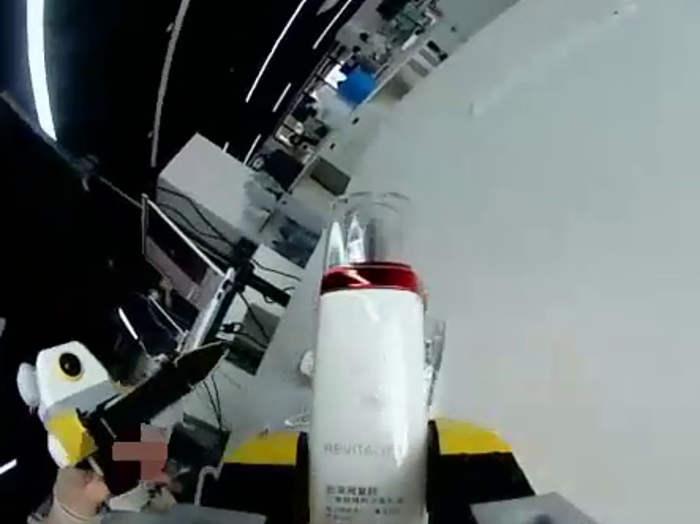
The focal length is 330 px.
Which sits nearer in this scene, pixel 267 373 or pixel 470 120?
pixel 470 120

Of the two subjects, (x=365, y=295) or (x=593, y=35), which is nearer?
(x=365, y=295)

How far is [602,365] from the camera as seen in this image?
11.4 centimetres

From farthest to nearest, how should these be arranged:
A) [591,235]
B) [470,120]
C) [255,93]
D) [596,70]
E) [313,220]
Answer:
[255,93], [313,220], [470,120], [596,70], [591,235]

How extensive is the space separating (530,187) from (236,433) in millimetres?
557

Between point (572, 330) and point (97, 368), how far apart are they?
1.109 feet

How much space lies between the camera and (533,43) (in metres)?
0.381

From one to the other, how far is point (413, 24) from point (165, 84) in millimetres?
3841

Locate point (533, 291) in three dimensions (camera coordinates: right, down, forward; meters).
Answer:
(0.109, 0.017, 0.178)

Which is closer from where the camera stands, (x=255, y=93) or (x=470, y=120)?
(x=470, y=120)

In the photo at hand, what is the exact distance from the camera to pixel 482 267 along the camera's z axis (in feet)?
0.763

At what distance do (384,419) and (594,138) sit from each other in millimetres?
244

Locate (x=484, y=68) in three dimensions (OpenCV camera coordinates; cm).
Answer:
(23.9, -36.0, 50.3)

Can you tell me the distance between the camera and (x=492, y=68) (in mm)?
468

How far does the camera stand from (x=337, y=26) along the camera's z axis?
461.1 cm

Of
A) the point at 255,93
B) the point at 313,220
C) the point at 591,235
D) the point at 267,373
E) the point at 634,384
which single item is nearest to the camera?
the point at 634,384

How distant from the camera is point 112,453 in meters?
0.182

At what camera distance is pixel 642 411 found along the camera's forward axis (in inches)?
3.34

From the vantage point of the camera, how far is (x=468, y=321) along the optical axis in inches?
8.40

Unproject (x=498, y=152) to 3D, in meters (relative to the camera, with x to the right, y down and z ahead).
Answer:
(0.150, -0.114, 0.305)

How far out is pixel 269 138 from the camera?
5252mm

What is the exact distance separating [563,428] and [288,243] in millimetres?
4095

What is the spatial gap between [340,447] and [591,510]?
0.107 metres
